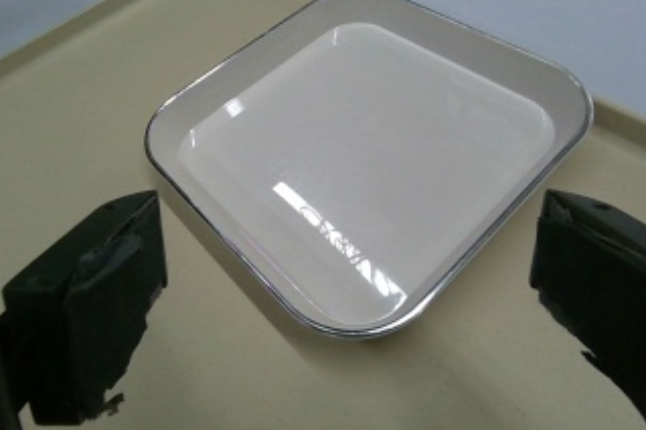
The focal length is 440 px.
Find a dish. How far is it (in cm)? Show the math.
Pixel: (369, 161)
Edge pixels: (242, 259), (471, 29)
Span in pixels = sqrt((471 - 242)**2 + (259 - 29)**2) = 325 px
Actual span ~ 15.2 cm
Distance from the camera = focal length * actual span / span in pixels = 440 * 15.2 / 325 = 20.6 cm
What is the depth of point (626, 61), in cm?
20.9
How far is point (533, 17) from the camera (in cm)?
23.7
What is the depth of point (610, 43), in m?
0.22
